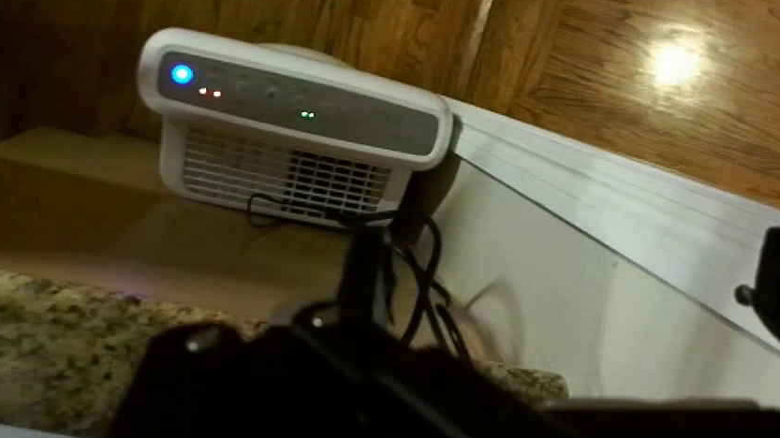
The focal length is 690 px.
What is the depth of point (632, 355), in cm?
51.5
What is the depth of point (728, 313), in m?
0.417
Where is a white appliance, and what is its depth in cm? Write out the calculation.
Location: (298, 129)
Opposite edges: (145, 103), (438, 162)
Size in pixels = √((438 − 145)² + (162 − 103)²) = 299 px
True size ≈ 40.2 cm
Depth = focal length × true size / size in pixels = 690 × 40.2 / 299 = 92.8 cm
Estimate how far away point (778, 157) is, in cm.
175.3
